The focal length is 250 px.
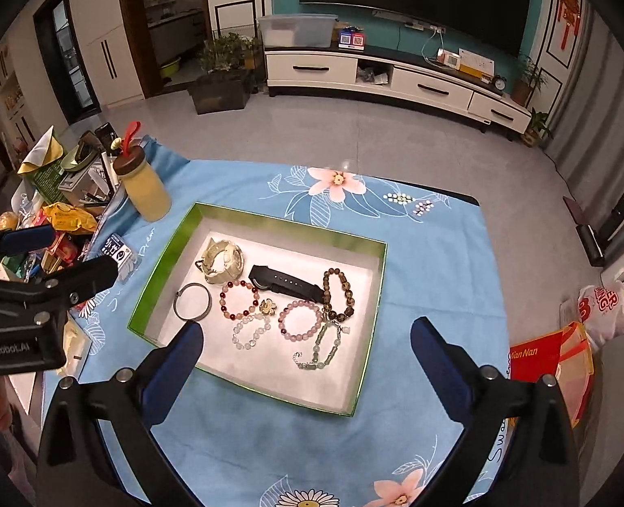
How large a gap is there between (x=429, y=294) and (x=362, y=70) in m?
1.642

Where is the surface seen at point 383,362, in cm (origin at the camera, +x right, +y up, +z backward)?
(9.4, -14.3, -29.6)

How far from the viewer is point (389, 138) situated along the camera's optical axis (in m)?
1.323

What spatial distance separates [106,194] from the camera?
0.376m

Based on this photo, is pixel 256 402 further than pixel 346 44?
No

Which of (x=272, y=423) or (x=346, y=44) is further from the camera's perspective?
(x=346, y=44)

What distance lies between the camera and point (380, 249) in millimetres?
312

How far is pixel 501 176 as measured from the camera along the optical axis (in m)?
1.226

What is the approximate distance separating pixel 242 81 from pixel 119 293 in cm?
155.2

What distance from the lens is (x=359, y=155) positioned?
1.222 metres

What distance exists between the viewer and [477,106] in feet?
4.214

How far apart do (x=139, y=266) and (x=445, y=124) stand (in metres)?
1.947

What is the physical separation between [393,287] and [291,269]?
0.501 ft

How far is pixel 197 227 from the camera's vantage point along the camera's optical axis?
1.170ft

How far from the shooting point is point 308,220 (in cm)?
41.3

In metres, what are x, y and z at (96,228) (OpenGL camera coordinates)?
(-0.395, 0.044, -0.331)

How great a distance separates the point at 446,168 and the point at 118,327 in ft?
5.046

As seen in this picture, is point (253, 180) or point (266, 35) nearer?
point (253, 180)

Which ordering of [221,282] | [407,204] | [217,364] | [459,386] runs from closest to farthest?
[459,386] < [217,364] < [221,282] < [407,204]

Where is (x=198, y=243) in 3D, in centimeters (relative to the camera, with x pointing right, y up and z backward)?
(-18.0, 1.6, -36.8)

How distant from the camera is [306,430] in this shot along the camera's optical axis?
251mm

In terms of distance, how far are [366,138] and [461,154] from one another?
0.641 metres

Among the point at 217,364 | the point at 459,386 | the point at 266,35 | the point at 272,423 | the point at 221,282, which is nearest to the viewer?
the point at 459,386
